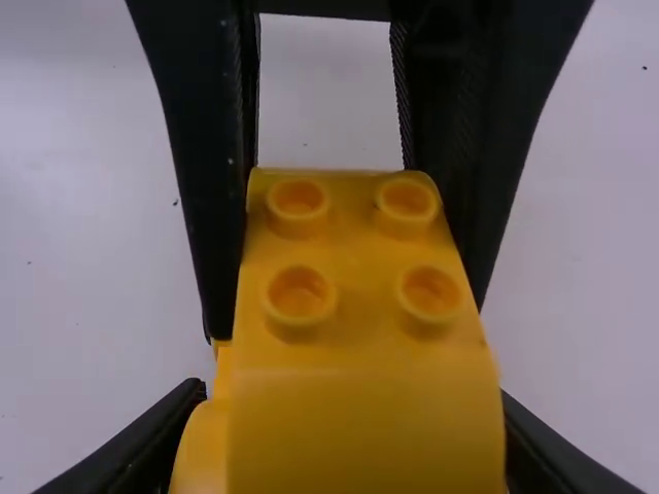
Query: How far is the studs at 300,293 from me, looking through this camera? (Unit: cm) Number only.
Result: 5.8
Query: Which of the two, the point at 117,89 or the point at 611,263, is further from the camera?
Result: point at 117,89
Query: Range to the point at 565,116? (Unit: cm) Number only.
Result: 20.6
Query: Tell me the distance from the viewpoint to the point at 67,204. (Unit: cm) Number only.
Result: 14.8
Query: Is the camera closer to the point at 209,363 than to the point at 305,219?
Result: Nope.
